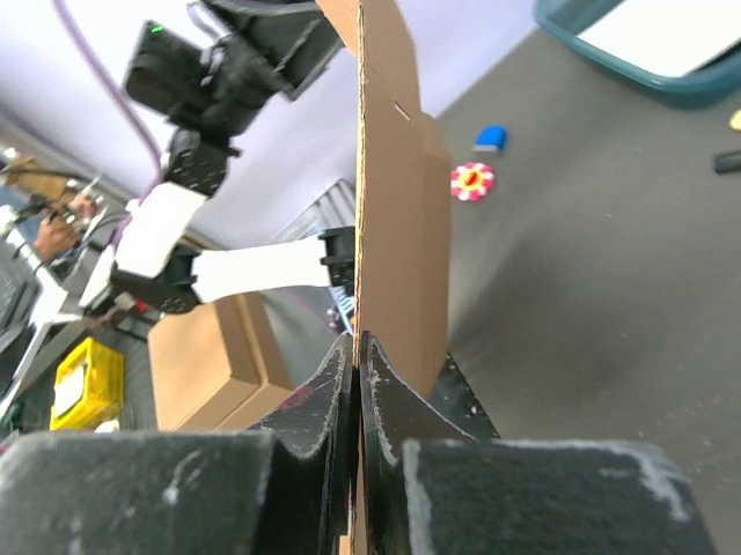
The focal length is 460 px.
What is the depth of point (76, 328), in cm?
318.7
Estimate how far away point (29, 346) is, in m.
0.608
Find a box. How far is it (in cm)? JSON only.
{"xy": [214, 355], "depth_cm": 74.7}
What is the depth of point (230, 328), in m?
0.794
